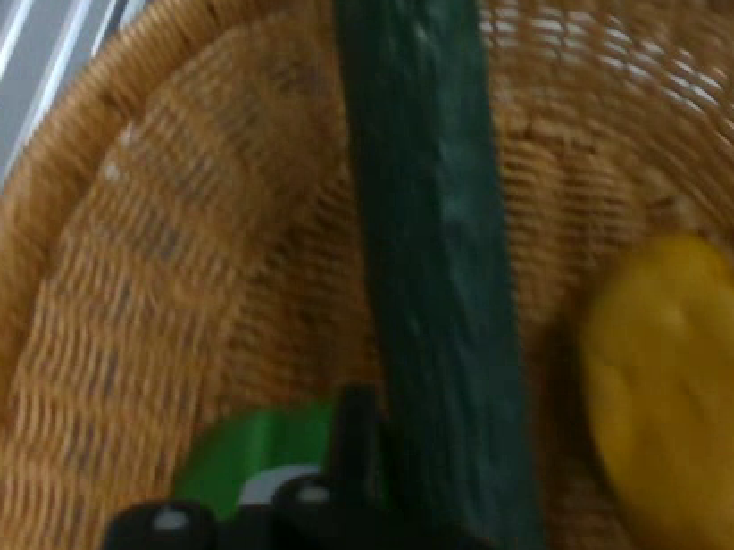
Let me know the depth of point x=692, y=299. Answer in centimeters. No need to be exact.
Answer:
About 28 cm
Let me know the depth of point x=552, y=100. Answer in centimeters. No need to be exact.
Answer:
About 34 cm
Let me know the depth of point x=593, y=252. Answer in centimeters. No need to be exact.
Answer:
About 33 cm
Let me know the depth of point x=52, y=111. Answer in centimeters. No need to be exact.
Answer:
About 31 cm
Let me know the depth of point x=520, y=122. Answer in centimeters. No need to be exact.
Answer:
About 34 cm
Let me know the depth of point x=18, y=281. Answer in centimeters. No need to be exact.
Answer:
About 31 cm
